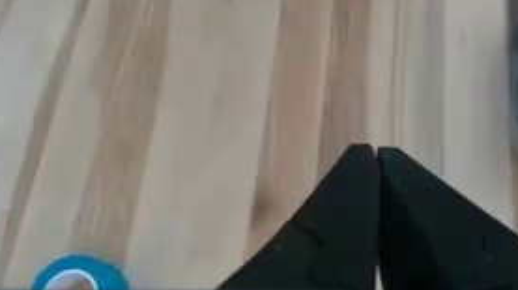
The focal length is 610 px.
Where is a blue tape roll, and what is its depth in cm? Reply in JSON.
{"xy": [79, 266], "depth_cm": 40.0}
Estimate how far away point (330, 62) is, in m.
0.47
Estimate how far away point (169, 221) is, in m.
0.43
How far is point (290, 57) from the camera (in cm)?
47.3
